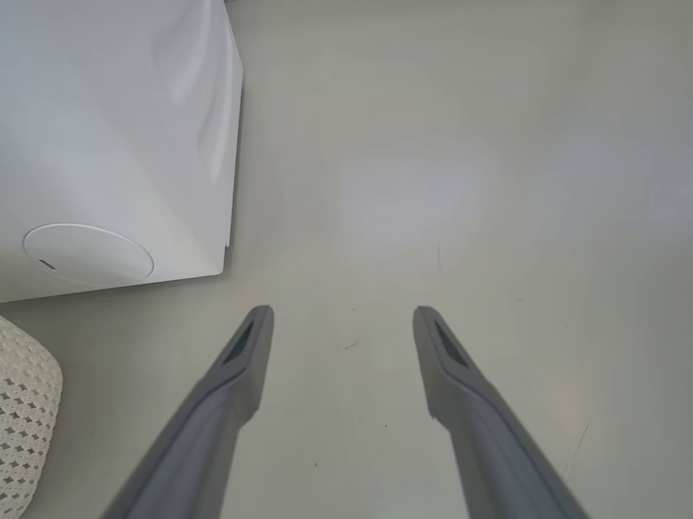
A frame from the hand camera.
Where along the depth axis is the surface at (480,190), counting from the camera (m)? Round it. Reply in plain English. The camera sees the surface at (480,190) at a depth of 0.42 m.
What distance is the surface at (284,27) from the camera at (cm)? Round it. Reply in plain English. The estimated depth of the surface at (284,27) from the camera is 68 cm.
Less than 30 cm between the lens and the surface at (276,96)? no
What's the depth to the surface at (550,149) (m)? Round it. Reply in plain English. The distance from the camera to the surface at (550,149) is 0.45 m.
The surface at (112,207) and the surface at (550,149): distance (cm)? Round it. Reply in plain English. Taking depth into account, the surface at (112,207) and the surface at (550,149) are 48 cm apart.
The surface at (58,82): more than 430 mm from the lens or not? no
